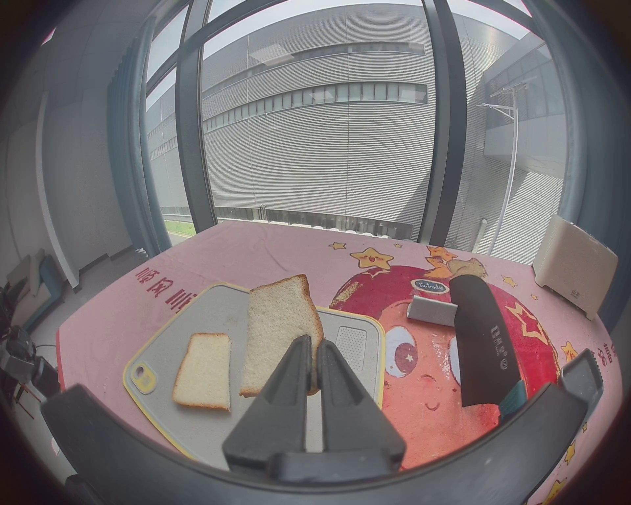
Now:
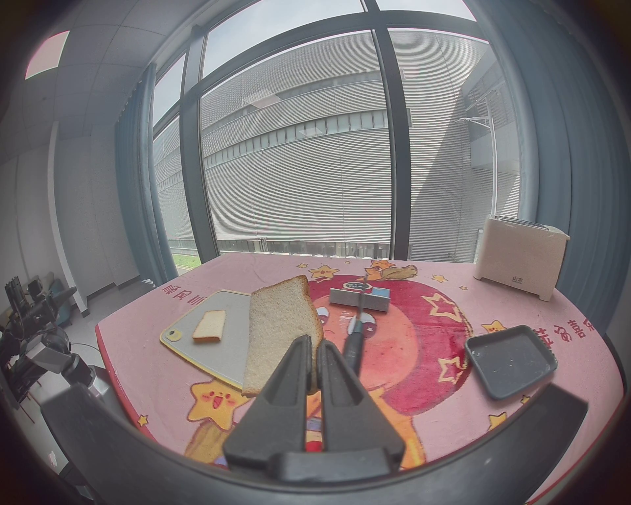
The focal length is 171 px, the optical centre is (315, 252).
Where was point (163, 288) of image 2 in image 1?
[138, 272]
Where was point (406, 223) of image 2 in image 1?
[451, 203]
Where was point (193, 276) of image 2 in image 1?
[178, 255]
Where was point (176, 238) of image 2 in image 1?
[169, 204]
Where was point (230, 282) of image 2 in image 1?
[232, 269]
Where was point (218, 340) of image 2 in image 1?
[223, 408]
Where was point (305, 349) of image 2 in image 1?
on the gripper
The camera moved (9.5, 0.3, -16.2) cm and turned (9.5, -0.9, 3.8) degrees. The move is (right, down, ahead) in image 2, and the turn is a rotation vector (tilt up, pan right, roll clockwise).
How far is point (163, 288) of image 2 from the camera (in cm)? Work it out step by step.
In image 1: (138, 272)
Lens distortion: too large to triangulate
Depth by eye ≈ 42.7 cm
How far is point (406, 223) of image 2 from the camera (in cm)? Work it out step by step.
In image 1: (451, 203)
Lens distortion: too large to triangulate
Depth by eye ≈ 67.7 cm
